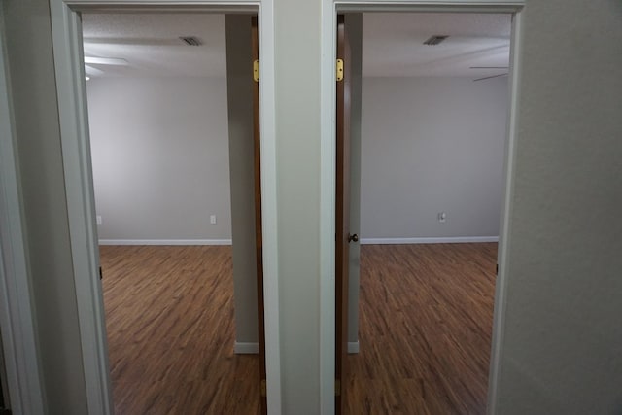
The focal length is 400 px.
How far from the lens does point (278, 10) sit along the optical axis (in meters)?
1.66

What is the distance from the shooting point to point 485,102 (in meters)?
5.71

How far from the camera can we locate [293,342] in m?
1.88

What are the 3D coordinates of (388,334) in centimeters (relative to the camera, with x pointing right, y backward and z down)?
(62, -323, 102)

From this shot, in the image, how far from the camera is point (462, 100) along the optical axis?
18.7 feet

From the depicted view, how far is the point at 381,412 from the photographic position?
2.32 metres

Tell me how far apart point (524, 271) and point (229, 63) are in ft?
7.00

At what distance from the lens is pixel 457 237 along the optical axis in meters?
6.00

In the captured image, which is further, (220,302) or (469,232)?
(469,232)

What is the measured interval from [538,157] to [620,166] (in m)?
0.37

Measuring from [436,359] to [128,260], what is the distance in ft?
13.2

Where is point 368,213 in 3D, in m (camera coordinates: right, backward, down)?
(0.84, -5.91, 0.09)

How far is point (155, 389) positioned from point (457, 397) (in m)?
1.87

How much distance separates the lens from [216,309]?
3693 mm

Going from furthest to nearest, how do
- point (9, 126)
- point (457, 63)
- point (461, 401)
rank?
point (457, 63)
point (461, 401)
point (9, 126)

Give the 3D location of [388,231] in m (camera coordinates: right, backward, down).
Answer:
(1.14, -5.97, 0.36)

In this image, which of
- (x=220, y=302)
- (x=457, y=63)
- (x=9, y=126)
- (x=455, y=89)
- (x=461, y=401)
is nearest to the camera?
(x=9, y=126)

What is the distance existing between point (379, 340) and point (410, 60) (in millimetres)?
2976

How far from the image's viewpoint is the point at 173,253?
557 cm

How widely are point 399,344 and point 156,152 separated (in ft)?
14.1

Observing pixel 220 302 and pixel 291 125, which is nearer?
pixel 291 125

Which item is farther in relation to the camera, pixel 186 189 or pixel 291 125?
pixel 186 189

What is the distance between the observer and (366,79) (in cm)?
560
